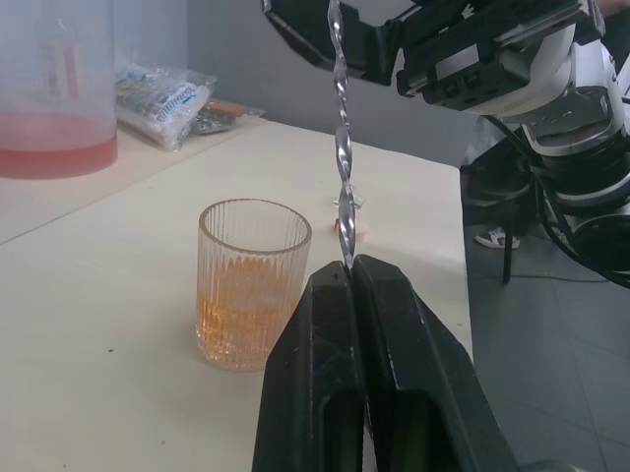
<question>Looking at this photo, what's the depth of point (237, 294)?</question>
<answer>~22.8 centimeters</answer>
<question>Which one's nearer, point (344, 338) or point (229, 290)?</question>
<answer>Point (344, 338)</answer>
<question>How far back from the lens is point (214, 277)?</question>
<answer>~22.9 centimeters</answer>
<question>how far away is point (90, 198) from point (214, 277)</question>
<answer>~26.2 centimeters</answer>
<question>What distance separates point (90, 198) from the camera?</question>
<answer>~41.0 centimeters</answer>
